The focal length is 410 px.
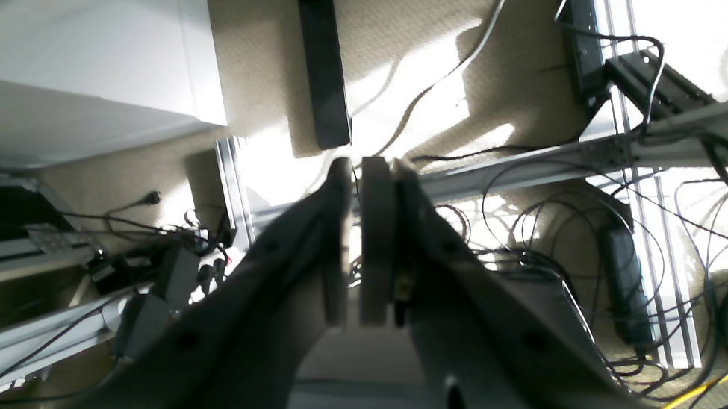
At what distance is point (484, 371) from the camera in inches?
2.59

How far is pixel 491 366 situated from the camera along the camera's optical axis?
2.49 inches

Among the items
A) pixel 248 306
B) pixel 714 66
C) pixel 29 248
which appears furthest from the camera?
pixel 29 248

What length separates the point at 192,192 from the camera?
100.6 cm

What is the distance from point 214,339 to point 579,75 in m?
0.800

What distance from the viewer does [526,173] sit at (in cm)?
76.9

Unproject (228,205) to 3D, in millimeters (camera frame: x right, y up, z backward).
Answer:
(-311, -3, -936)

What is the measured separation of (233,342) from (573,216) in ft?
2.729

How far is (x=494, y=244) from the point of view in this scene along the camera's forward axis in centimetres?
84.0

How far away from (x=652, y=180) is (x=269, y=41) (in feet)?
2.701

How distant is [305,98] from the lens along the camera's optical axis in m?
0.908

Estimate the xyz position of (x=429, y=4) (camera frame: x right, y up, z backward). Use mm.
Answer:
(134, 407, -825)

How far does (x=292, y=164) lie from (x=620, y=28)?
2.215 ft

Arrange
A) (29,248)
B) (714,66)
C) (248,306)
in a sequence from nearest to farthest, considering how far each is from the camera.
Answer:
(248,306), (714,66), (29,248)

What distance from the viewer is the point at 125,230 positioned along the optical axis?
1.098 metres

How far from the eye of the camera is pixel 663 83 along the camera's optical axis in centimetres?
54.1

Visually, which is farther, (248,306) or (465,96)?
(465,96)

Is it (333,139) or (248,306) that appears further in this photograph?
(333,139)

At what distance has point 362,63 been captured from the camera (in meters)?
0.887

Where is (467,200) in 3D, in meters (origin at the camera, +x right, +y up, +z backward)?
(0.217, 0.008, -0.854)

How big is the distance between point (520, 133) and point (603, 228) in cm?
23.4

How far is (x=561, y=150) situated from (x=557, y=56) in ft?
0.574

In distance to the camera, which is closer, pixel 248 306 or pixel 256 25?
pixel 248 306
